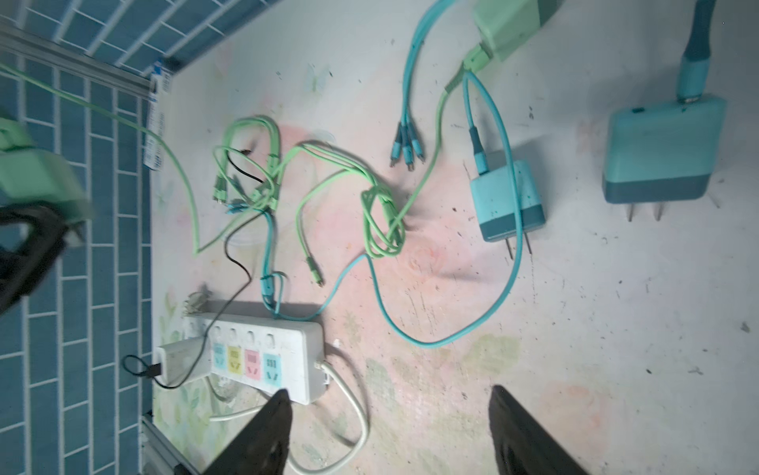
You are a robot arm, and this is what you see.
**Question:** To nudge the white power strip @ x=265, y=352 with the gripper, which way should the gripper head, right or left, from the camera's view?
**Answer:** left

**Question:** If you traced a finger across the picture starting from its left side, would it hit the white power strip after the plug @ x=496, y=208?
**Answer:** no

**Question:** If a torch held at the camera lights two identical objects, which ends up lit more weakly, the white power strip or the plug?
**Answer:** the white power strip

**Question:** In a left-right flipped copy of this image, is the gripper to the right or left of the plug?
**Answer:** right

